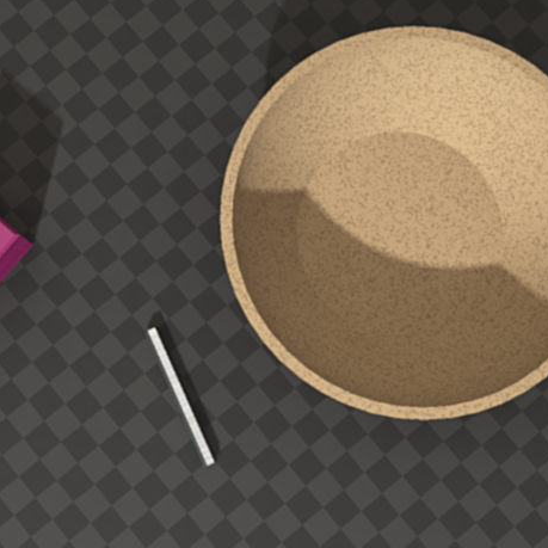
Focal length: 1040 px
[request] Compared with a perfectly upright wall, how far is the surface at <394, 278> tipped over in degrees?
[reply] 90
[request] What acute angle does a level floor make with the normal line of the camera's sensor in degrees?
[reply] 83
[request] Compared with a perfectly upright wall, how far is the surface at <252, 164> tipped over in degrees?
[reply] 29
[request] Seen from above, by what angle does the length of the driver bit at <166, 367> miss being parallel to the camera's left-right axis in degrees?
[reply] 65
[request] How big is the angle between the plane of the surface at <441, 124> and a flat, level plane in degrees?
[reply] 43
